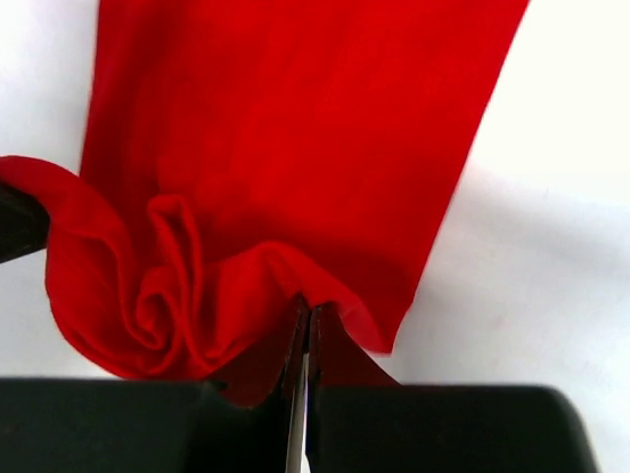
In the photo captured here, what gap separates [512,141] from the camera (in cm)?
19.9

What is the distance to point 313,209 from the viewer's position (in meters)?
0.230

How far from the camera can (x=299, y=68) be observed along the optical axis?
22.2cm

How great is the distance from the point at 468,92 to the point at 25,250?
0.199 meters

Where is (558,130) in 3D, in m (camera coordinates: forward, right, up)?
(0.192, 0.107, 0.047)

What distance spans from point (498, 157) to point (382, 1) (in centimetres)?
8.8

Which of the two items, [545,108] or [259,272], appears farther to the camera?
[545,108]

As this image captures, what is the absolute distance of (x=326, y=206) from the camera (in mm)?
228

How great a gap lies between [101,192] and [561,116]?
0.811 feet

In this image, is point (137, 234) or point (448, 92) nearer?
point (448, 92)

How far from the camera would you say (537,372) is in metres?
0.216

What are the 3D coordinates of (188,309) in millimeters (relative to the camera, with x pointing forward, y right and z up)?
(202, -57, -33)

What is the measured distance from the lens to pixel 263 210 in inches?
9.40

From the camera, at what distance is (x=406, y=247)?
222 millimetres

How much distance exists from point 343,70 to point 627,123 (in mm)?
126

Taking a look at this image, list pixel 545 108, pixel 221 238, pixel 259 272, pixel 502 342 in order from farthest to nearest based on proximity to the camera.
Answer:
pixel 221 238 → pixel 502 342 → pixel 545 108 → pixel 259 272

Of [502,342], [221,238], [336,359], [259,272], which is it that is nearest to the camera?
[336,359]

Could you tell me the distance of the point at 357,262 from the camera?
229 millimetres

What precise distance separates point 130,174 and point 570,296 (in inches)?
9.58

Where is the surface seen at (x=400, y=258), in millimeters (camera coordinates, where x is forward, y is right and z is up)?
(224, 43, -11)

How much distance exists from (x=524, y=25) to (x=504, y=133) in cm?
4.5

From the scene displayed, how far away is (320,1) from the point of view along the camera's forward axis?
0.700 feet
